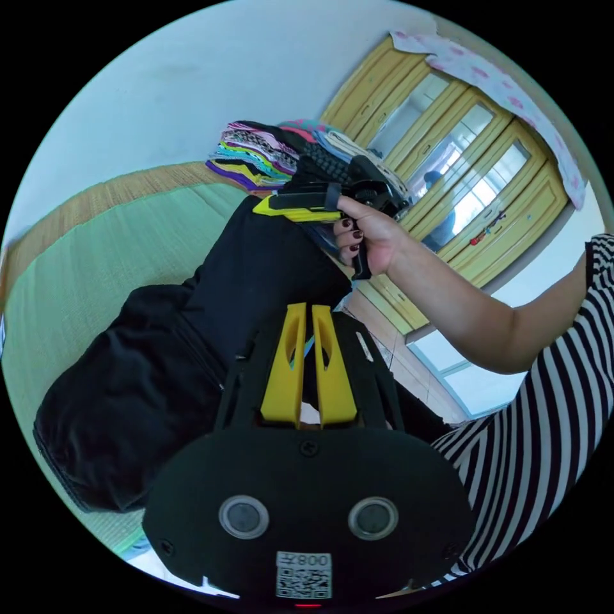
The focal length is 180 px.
**please estimate depth for pixel (197, 173)
No need to be exact.**
I'd estimate 81 cm.

**Pixel (462, 230) — depth? No need to be exact.**
It's about 133 cm away.

**Looking at this photo, what's the depth of pixel (203, 240)? No need to be exact.**
Somewhere near 60 cm.

**closer to camera: pixel (414, 325) or pixel (291, 441)?**
The nearer one is pixel (291, 441).

**what is distance of pixel (162, 219) to the camera
No need to be exact.**
54 cm.

**I'd like to know the distance between pixel (197, 173) and pixel (414, 325). No need to be exact.**
It comes to 277 cm.

